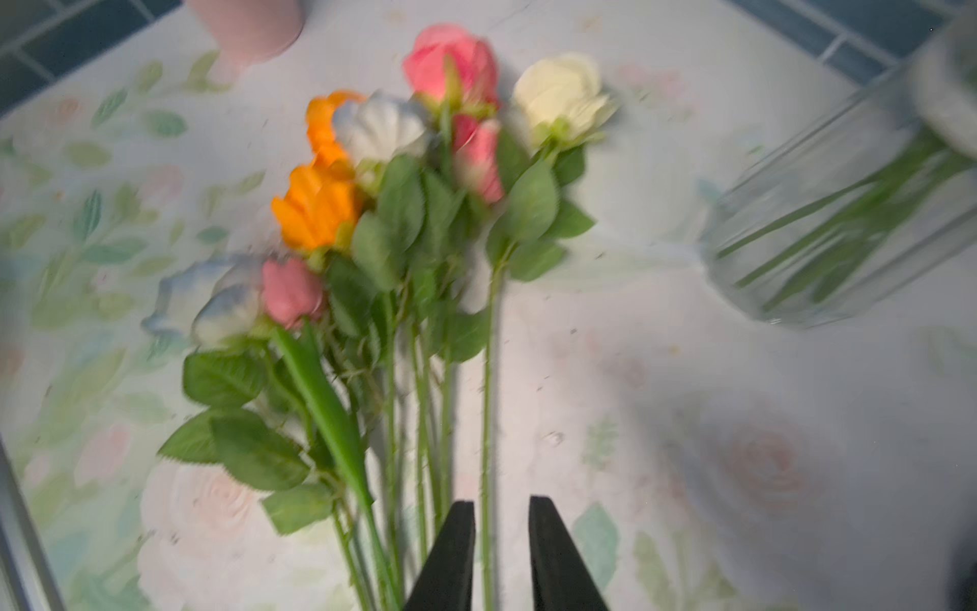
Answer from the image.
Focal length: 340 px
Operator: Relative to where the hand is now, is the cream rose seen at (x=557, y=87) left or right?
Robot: Compared with the jaws, the cream rose seen at (x=557, y=87) is off to the right.
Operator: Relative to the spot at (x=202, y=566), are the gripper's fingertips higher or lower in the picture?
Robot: In the picture, the gripper's fingertips appear higher than the spot at (x=202, y=566).
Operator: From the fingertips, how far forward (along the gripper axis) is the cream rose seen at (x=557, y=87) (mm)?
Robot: To be level with the cream rose seen at (x=557, y=87), the gripper must still advance 241 mm.
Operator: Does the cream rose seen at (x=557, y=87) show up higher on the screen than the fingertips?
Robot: Yes.
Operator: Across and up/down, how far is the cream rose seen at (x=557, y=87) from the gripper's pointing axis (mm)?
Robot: The alignment correction needed for the cream rose seen at (x=557, y=87) in the gripper's own frame is 46 mm to the right and 116 mm up.
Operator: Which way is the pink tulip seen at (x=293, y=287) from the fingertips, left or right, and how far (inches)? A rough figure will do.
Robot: In the left-right direction, the pink tulip seen at (x=293, y=287) is displaced from the claw by 5 in to the left.
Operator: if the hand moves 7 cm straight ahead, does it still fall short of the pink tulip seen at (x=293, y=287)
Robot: Yes
